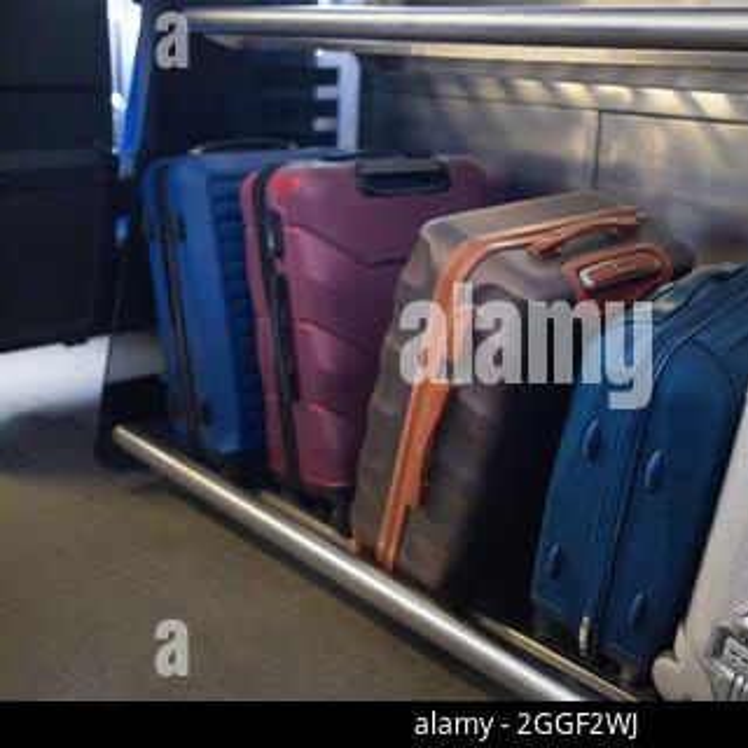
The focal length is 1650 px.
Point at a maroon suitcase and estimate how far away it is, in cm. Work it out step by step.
Pixel: (335, 300)
Edges: (288, 492), (363, 155)
Size in the image = √((363 − 288)² + (492 − 155)²) = 345 px
Real size ≈ 56.1 cm
Depth = focal length × real size / size in the image = 1650 × 56.1 / 345 = 268.3 cm
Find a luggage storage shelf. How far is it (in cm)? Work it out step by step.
Pixel: (372, 583)
Edges: (115, 433), (634, 700)
Size in the image = √((634 − 115)² + (700 − 433)²) = 584 px
Real size ≈ 86.4 cm
Depth = focal length × real size / size in the image = 1650 × 86.4 / 584 = 244.1 cm
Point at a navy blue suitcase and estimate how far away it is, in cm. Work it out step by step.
Pixel: (650, 466)
Edges: (580, 653), (739, 265)
Size in the image = √((739 − 580)² + (653 − 265)²) = 419 px
Real size ≈ 56.6 cm
Depth = focal length × real size / size in the image = 1650 × 56.6 / 419 = 222.9 cm
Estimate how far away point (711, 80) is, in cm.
272.8
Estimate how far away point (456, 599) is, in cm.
244.8
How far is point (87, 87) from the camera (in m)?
3.105
